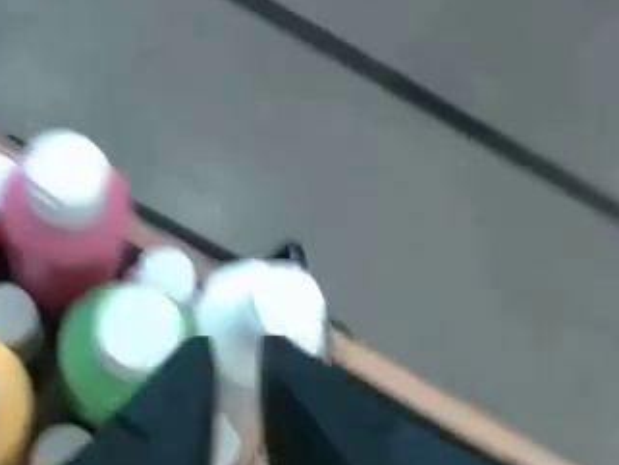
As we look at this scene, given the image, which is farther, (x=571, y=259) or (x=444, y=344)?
(x=571, y=259)

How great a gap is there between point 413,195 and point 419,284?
222 mm

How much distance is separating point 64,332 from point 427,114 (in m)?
1.54

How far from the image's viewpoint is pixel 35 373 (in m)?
0.25

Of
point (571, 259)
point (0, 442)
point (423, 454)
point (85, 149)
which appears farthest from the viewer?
point (571, 259)

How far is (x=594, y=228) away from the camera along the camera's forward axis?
169.3 centimetres

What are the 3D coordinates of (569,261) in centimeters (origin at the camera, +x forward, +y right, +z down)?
(162.3, 60.4, 7.1)

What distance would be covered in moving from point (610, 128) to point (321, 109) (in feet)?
2.70

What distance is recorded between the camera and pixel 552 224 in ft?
5.42

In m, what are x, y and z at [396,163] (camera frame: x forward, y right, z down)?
(1.565, 0.196, -0.164)

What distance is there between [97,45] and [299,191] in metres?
0.58

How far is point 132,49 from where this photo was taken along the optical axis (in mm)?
1434

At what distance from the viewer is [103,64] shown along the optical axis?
138.9 centimetres

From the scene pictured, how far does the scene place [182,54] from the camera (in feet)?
4.85

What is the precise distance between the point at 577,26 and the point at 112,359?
6.830 feet

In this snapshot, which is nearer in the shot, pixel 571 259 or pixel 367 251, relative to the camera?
pixel 367 251

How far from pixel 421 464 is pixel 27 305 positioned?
21.1 centimetres

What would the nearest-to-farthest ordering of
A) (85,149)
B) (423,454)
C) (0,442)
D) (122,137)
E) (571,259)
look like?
(423,454), (0,442), (85,149), (122,137), (571,259)

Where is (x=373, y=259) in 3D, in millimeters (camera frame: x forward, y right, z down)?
(1434, 132, 60)

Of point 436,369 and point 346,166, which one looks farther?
point 346,166

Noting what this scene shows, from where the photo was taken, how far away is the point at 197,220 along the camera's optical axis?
131.7 cm

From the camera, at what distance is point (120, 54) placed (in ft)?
4.65

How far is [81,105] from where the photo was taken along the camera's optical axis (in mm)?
1328
